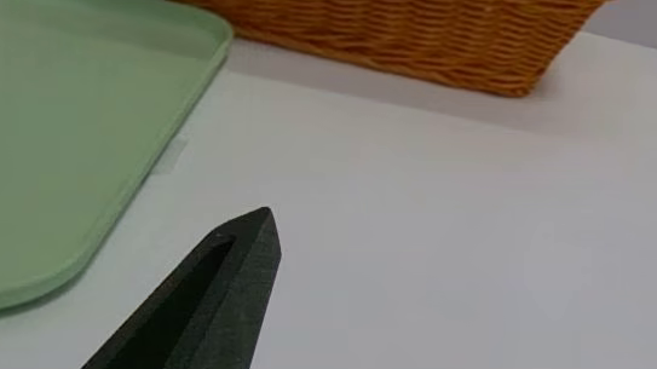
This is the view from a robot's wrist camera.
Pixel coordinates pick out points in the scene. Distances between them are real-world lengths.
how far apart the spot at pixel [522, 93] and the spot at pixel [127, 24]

0.229m

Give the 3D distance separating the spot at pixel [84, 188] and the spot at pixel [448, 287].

0.149m

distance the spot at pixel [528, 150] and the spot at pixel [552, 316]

0.144m

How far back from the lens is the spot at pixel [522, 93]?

0.483m

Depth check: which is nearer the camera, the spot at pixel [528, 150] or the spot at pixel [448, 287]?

the spot at pixel [448, 287]

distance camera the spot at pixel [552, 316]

0.305m

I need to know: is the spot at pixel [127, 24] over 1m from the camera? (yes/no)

no

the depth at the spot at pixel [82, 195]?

0.337m

